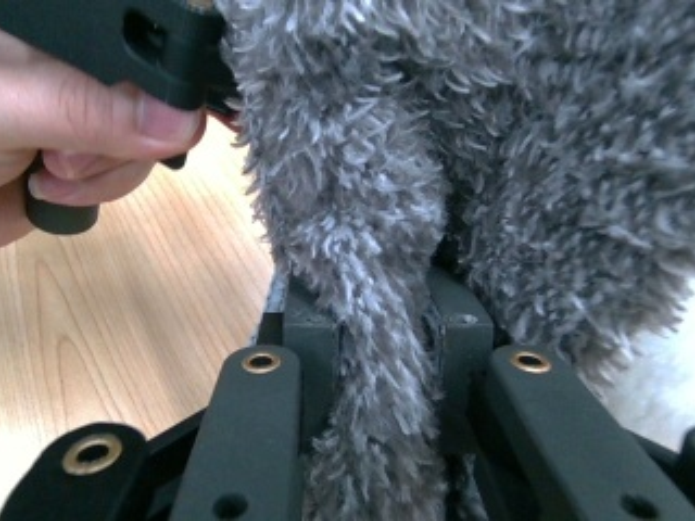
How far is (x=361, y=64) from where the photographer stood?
2.87 inches

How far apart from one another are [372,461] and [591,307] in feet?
0.140

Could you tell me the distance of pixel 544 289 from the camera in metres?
0.080

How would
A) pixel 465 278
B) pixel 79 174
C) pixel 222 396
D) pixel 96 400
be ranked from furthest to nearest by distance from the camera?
pixel 96 400, pixel 79 174, pixel 465 278, pixel 222 396

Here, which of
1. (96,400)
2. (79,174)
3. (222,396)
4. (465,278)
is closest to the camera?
(222,396)

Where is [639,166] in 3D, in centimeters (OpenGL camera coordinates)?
(4.1, 1.3, -6.8)

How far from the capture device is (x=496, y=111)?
77 millimetres

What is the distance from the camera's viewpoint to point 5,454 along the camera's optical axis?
0.183 m

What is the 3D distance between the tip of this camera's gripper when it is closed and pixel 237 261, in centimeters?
14.0

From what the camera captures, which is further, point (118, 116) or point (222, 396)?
point (118, 116)

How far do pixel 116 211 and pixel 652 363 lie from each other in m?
0.276

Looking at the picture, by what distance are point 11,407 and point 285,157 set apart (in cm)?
19.4

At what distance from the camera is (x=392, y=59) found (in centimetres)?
7.3

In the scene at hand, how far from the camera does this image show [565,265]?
0.076 metres

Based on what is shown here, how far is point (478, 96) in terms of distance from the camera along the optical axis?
75 mm

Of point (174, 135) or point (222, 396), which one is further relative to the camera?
point (174, 135)

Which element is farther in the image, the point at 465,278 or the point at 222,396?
the point at 465,278

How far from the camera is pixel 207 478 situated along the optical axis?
4.9 centimetres

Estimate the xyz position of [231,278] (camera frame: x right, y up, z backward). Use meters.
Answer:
(-0.058, -0.009, -0.233)

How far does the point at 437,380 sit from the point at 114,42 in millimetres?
85

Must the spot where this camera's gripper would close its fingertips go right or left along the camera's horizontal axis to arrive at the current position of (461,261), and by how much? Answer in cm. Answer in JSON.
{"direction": "right", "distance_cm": 1.7}

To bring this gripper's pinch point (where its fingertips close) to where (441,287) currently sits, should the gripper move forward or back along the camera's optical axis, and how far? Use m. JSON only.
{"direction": "back", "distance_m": 0.026}

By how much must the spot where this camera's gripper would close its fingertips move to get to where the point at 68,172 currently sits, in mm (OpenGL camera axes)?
(-83, 31, -16)

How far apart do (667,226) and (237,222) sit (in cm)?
21.4

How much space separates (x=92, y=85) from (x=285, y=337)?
7.1 cm

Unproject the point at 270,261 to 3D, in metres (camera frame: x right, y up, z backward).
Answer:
(-0.039, -0.001, -0.239)

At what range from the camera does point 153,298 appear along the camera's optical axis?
0.739 feet
